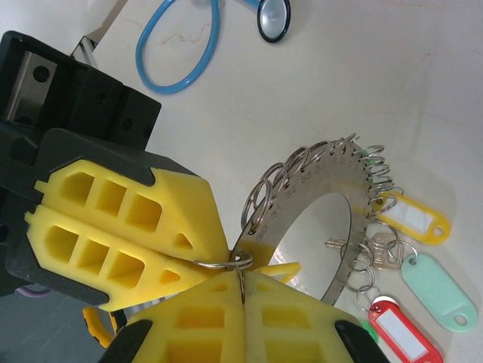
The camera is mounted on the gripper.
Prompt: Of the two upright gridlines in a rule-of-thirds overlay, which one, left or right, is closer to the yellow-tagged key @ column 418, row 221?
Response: right

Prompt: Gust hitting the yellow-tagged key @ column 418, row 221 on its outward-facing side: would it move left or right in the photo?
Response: left

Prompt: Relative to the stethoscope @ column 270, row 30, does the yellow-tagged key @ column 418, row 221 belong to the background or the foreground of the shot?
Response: the foreground

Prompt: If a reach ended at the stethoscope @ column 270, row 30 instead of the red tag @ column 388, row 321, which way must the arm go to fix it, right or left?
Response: right

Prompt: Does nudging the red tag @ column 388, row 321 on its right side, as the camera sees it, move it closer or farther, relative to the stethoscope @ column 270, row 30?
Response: closer

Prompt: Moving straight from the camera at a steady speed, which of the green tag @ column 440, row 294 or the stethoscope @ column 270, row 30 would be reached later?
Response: the stethoscope

